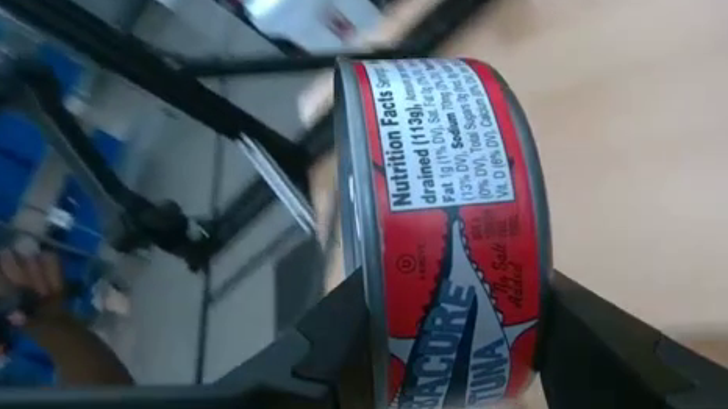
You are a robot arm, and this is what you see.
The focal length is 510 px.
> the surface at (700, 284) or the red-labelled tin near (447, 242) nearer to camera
The red-labelled tin near (447, 242).
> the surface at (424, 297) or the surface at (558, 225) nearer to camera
The surface at (424, 297).
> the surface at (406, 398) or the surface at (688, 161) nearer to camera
The surface at (406, 398).
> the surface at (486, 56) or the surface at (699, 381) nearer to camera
The surface at (699, 381).
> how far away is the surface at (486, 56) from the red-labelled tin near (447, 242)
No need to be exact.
Around 539 mm.
